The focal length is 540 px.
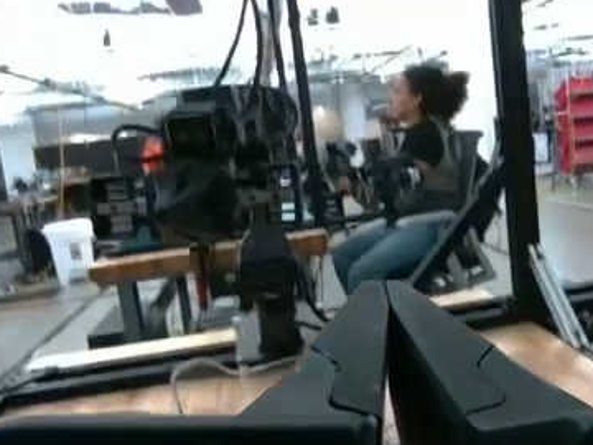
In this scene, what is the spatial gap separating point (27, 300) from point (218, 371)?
4.897m

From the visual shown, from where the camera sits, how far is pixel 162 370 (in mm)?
762

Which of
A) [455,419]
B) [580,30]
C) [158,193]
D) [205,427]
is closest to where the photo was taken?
[205,427]

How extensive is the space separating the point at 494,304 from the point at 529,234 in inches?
4.88

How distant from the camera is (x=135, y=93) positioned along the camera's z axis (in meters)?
5.011

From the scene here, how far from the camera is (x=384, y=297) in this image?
0.096 metres

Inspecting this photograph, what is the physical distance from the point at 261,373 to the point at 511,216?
412mm

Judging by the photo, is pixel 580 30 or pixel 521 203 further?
pixel 580 30

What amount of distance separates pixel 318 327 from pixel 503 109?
394 mm

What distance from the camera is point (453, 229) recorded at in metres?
0.742

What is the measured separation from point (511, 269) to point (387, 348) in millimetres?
740

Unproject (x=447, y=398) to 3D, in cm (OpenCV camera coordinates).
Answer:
(1.8, 2.1, 6.4)

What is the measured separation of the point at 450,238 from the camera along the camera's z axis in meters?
0.742

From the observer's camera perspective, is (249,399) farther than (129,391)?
No

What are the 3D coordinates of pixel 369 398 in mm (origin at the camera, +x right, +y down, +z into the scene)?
(9, 20, 61)

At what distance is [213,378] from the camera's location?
0.737 meters

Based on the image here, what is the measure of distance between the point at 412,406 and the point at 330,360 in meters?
0.019

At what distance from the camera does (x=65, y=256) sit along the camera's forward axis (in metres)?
5.126

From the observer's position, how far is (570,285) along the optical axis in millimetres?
802

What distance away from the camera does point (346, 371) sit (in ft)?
0.222

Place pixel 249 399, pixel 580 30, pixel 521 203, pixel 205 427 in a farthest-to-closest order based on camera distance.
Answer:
pixel 580 30, pixel 521 203, pixel 249 399, pixel 205 427

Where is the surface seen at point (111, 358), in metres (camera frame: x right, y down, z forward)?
(-0.276, 0.204, 0.825)

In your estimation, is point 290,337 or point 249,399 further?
point 290,337
